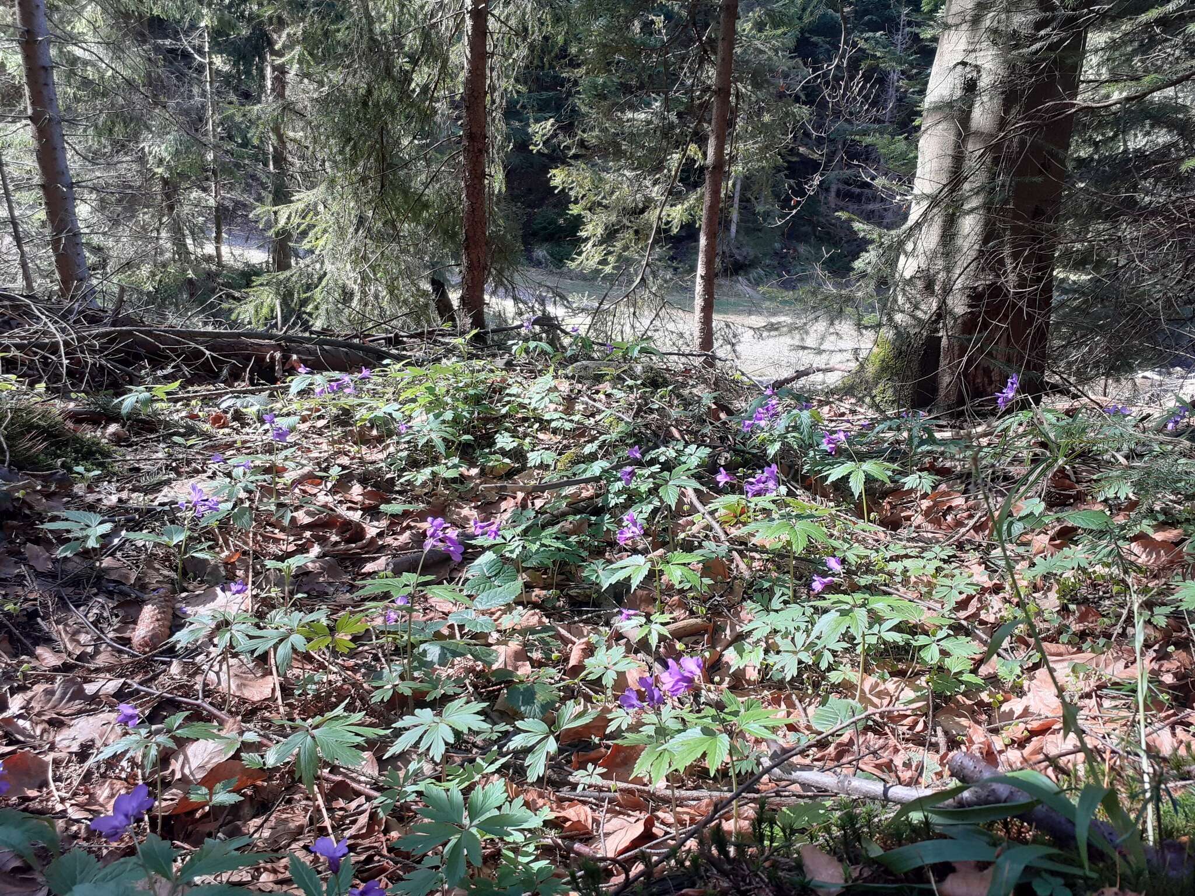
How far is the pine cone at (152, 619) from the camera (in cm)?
253.9
